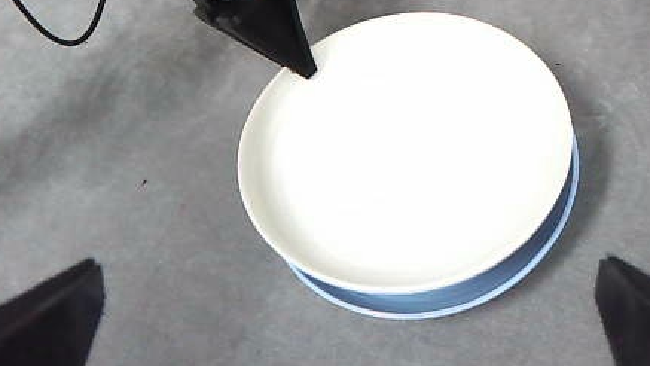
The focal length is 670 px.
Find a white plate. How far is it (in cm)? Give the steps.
Pixel: (399, 171)
Opposite edges: (238, 153), (570, 153)
Apparent size = 570 - 238 = 332 px
Physical size: about 20.0 cm
Depth = focal length * physical size / apparent size = 670 * 20.0 / 332 = 40.4 cm
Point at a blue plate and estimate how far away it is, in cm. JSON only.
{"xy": [464, 295], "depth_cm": 37.1}
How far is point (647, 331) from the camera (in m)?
0.103
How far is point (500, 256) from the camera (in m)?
0.355
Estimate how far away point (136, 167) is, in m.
0.512
